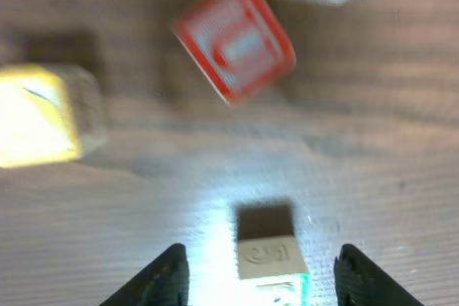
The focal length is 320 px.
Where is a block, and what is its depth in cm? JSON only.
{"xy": [273, 267], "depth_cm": 13.8}
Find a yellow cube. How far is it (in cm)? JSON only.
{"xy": [29, 104], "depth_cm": 10.5}
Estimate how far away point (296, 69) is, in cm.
14.1
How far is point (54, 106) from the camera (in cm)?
10.6
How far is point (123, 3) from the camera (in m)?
0.128
